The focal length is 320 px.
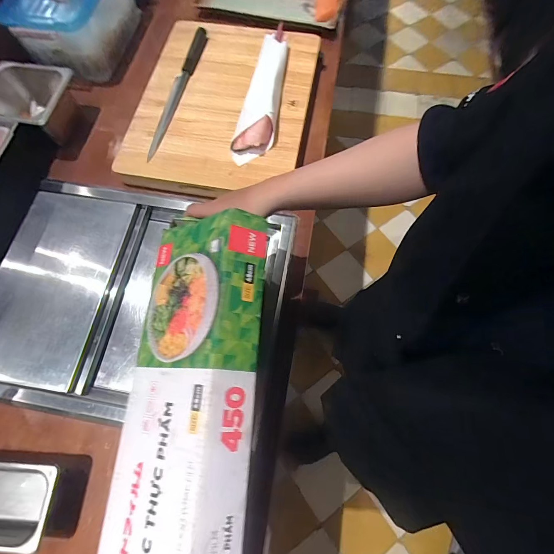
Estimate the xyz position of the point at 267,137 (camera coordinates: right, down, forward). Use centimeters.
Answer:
(-2.0, -28.5, 64.5)

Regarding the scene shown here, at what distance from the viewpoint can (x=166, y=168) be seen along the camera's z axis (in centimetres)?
64.9

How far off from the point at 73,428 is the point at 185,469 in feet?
1.10

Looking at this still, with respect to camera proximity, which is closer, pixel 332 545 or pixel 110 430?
pixel 110 430

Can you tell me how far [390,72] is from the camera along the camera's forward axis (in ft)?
6.82

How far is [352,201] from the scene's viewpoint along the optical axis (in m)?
0.44

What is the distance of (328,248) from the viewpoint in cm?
153.8

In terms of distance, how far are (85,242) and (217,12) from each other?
700 mm

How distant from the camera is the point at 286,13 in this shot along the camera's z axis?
2.997 ft

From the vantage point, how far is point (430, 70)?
2082 mm

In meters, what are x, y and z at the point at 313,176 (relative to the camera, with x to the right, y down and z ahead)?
(0.048, -0.132, 0.412)

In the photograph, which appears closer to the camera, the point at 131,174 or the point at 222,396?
the point at 222,396

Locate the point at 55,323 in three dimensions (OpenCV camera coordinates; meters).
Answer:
(-0.411, 0.087, 0.585)

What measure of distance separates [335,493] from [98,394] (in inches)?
41.65

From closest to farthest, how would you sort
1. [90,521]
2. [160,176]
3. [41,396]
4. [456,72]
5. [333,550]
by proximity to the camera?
[90,521], [41,396], [160,176], [333,550], [456,72]

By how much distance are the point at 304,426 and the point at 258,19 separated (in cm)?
135.2

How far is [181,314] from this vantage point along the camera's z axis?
392mm

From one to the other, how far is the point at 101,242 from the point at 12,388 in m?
0.30

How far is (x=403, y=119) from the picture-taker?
202.8 centimetres

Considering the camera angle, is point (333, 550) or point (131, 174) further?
point (333, 550)

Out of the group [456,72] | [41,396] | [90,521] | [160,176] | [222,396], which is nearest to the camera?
[222,396]

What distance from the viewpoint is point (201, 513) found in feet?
0.97

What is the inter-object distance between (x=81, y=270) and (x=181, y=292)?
1.091 feet
